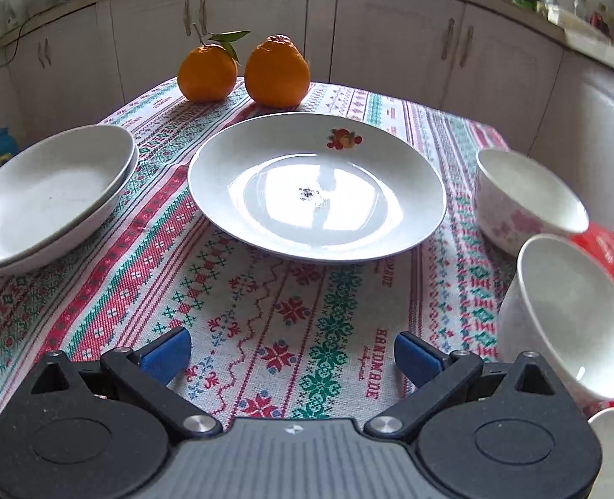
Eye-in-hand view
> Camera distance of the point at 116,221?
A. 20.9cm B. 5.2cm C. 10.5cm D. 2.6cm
A. 20.9cm
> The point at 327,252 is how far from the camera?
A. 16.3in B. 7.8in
B. 7.8in
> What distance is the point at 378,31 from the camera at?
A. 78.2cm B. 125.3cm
A. 78.2cm
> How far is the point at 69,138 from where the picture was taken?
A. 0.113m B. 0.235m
B. 0.235m
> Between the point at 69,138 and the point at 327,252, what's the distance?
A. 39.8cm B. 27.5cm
B. 27.5cm
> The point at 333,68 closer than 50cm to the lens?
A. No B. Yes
A. No
